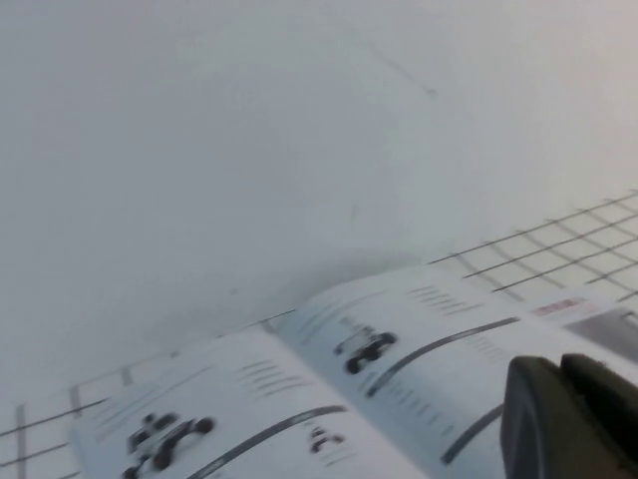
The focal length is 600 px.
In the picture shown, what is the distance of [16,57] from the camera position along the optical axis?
44.9cm

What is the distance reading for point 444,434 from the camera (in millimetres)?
440

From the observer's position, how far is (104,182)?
513 millimetres

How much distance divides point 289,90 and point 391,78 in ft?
0.356

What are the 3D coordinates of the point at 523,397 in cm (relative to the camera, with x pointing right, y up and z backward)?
(3.5, -2.5, -10.1)

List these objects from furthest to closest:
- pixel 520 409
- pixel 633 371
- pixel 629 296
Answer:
pixel 629 296, pixel 633 371, pixel 520 409

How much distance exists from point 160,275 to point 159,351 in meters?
0.083

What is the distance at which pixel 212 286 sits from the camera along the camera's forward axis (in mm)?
596

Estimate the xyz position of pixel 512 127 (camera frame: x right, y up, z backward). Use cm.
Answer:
(22.2, 13.6, -68.0)

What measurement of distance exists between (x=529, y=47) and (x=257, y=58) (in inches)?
12.13

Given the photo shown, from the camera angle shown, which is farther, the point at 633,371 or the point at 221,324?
the point at 221,324

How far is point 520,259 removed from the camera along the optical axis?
67.3 centimetres

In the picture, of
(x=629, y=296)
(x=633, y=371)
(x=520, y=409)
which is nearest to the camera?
(x=520, y=409)

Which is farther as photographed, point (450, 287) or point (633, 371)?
point (450, 287)

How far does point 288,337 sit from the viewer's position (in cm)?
59.7

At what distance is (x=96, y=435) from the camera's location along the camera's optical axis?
1.634 feet

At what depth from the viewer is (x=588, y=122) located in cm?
72.5

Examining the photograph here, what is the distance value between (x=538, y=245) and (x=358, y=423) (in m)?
0.345

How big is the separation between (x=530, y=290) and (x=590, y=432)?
564 millimetres

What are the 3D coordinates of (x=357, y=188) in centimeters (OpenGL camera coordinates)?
(4.4, 6.2, -62.4)

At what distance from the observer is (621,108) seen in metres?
0.740

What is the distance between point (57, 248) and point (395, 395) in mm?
310

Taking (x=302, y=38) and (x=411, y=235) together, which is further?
(x=411, y=235)
